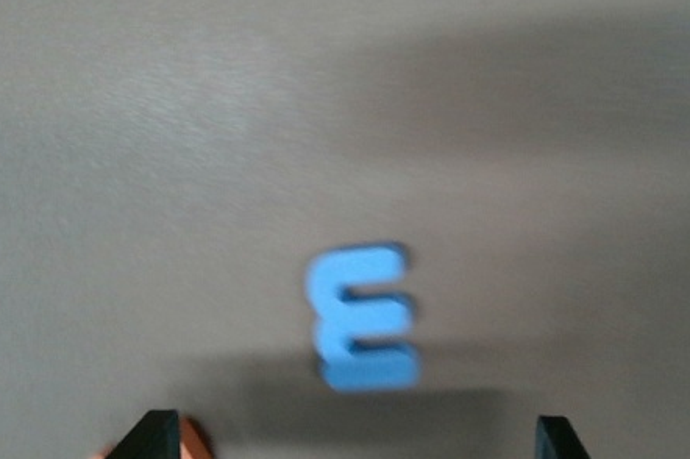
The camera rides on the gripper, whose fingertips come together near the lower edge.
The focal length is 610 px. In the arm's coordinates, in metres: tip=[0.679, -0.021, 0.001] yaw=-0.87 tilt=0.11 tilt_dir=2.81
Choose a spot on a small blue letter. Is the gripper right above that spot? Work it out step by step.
Small blue letter: pixel (355, 366)
Where the gripper would land: (363, 427)
Error right in the image: about 0.000 m
Error up in the image: about 0.022 m
Image right, in the arm's axes = (cos(yaw), sin(yaw)) = (cos(-0.87), sin(-0.87)) = (0.645, -0.764)
Image up, in the arm's axes = (-sin(yaw), cos(yaw)) = (0.764, 0.645)
Move = error right * image right + error up * image up = 0.000 * (0.645, -0.764) + 0.022 * (0.764, 0.645) = (0.017, 0.014) m
Goal = tip + move = (0.679, -0.021) + (0.017, 0.014) = (0.696, -0.007) m
Distance to move = sqrt(0.017^2 + 0.014^2) = 0.022 m
Lined up (within 0.02 m)? 0.022 >= 0.02, so no
